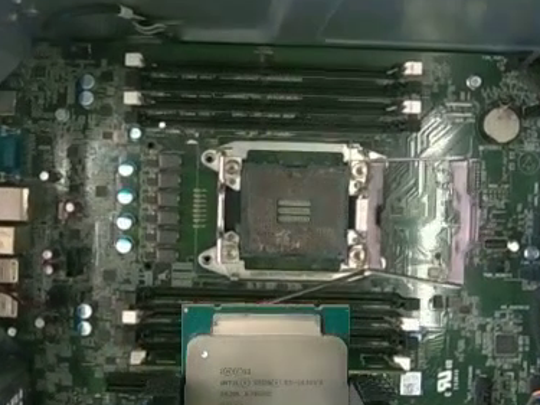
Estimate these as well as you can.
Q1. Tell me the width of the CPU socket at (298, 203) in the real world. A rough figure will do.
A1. Approximately 9 cm

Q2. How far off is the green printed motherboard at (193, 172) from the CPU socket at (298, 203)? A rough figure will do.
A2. Approximately 6 cm

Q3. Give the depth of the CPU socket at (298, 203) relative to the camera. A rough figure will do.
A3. Approximately 32 cm

